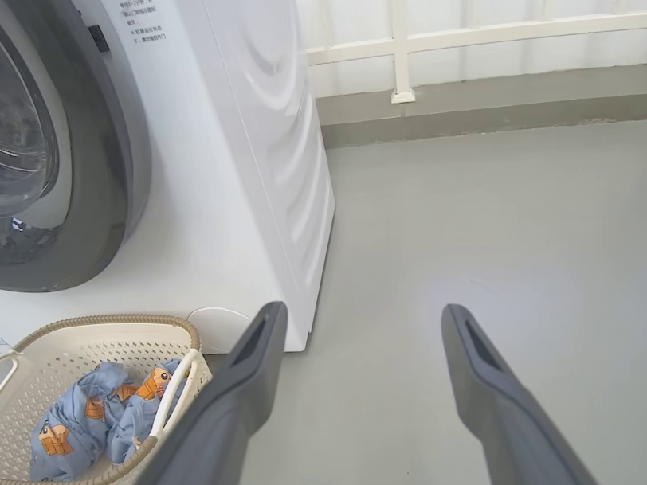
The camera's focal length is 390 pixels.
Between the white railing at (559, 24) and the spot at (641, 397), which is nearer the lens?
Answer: spot at (641, 397)
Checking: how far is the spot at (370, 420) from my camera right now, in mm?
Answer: 504
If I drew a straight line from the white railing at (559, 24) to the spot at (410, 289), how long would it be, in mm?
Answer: 829
